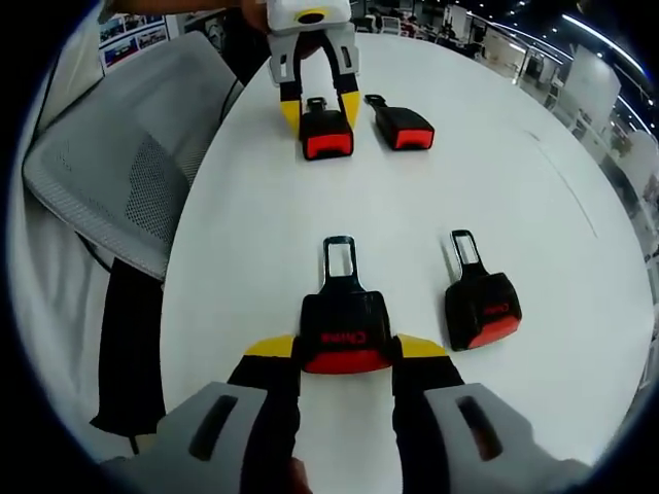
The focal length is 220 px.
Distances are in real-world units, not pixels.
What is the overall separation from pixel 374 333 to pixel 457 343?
0.201ft

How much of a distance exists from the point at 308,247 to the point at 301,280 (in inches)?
1.06

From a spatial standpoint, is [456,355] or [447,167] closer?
[456,355]

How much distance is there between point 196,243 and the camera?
164 mm

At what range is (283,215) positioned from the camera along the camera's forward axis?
17.9 centimetres

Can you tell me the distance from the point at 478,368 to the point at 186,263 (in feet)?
0.797

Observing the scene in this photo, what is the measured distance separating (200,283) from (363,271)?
0.416 feet

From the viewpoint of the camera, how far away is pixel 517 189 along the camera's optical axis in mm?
212

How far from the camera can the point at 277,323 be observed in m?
0.134

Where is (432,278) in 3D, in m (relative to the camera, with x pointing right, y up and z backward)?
(0.073, -0.023, -0.150)

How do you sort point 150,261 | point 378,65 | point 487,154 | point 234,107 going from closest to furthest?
1. point 150,261
2. point 487,154
3. point 234,107
4. point 378,65

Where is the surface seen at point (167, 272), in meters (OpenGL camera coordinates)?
(-0.147, -0.022, -0.149)

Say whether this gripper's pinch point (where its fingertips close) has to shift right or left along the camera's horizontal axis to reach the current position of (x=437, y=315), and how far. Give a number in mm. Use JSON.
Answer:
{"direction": "right", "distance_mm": 67}

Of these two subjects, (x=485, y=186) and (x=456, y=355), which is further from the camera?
(x=485, y=186)

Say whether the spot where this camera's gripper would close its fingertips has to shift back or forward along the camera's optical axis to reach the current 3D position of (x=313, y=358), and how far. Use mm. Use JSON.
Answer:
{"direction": "back", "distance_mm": 23}

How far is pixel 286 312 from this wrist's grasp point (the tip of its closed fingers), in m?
0.043

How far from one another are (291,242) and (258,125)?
210 millimetres

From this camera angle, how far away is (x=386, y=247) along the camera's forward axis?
164 mm

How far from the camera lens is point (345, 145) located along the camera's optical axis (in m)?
0.201

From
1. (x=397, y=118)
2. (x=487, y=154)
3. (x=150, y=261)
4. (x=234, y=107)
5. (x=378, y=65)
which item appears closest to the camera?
(x=150, y=261)

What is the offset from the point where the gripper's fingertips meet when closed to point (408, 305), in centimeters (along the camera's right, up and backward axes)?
(4.6, 2.2, -1.5)

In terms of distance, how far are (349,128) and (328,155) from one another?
1.42 inches

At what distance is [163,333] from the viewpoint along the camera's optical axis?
122 mm

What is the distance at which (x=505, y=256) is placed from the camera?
0.523ft

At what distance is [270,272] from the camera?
0.153m

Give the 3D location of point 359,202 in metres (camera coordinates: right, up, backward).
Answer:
(0.021, 0.039, -0.187)
